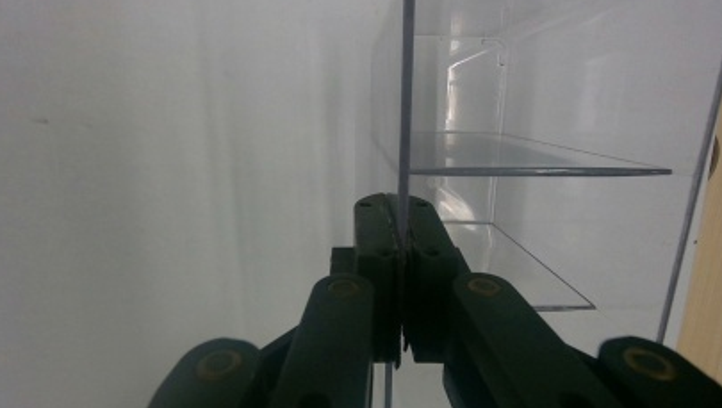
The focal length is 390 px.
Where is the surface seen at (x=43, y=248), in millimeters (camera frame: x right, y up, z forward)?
(-158, -22, 189)

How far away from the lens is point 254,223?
0.673 ft

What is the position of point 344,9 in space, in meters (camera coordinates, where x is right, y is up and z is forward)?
(-0.008, 0.092, 0.183)

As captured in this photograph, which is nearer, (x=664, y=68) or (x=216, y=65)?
(x=216, y=65)

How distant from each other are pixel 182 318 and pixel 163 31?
148 mm

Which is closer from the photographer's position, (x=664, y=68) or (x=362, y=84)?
(x=362, y=84)

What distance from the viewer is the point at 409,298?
8.0 centimetres

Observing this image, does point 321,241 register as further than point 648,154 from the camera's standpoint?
No

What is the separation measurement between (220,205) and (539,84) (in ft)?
0.60

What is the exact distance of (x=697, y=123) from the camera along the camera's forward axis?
235 millimetres

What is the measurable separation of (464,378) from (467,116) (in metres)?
0.17

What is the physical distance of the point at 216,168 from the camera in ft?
0.64

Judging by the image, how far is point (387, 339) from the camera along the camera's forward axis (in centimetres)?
8.1

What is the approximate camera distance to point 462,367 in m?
0.07

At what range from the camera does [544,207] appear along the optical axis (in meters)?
0.20

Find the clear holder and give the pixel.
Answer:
(533, 161)

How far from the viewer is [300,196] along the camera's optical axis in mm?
205

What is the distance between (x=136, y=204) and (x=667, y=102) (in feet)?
0.98
